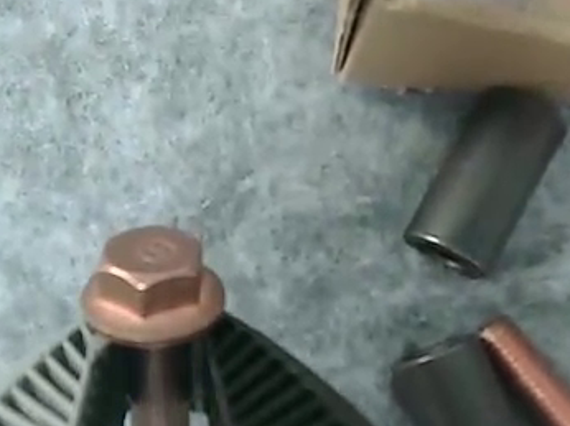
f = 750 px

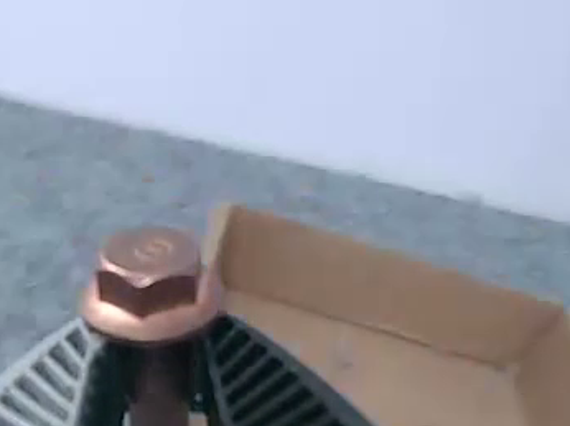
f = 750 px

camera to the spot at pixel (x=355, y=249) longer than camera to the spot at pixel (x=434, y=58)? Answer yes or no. no
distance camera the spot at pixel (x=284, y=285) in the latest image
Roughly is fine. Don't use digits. two hundred eighty-three millimetres
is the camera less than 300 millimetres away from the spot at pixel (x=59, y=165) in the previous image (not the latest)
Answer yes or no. yes
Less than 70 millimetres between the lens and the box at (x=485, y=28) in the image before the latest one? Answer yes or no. no
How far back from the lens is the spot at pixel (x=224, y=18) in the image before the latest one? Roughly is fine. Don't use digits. one hundred eighty-five millimetres
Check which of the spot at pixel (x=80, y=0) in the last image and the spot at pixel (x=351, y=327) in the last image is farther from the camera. the spot at pixel (x=80, y=0) in the last image
